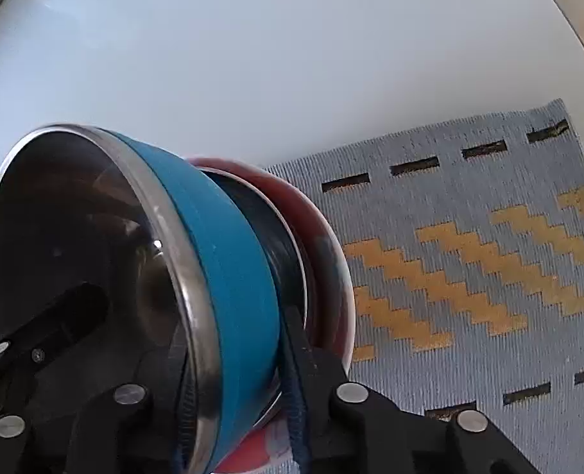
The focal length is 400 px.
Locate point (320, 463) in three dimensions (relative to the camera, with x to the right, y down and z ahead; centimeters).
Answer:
(0.7, 4.3, 6.8)

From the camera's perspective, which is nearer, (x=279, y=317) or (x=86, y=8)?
(x=279, y=317)

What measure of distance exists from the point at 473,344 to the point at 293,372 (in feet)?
0.378

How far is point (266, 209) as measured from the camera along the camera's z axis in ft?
0.448

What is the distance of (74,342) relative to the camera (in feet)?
0.415

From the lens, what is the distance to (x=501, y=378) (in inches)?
6.25

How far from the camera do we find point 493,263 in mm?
171

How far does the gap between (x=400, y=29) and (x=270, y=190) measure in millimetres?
139

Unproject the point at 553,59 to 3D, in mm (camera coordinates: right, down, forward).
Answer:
(148, -91, 167)

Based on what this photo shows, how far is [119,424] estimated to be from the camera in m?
0.063

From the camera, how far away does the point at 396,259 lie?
0.188 m

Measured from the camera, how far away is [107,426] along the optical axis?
6.2 centimetres

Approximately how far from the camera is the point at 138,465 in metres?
0.062

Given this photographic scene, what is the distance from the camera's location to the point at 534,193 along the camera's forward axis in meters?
0.166

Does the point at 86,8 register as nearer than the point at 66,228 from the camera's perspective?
No

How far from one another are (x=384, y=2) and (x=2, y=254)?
0.244m

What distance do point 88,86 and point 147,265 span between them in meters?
0.218

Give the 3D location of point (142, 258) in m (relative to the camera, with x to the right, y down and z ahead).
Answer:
(-0.061, 0.010, 0.157)

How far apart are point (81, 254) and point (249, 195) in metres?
0.076

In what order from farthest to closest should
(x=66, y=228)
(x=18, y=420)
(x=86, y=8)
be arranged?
(x=86, y=8) → (x=66, y=228) → (x=18, y=420)

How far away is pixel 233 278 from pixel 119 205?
80 mm

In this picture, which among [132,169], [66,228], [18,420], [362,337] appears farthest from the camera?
[362,337]
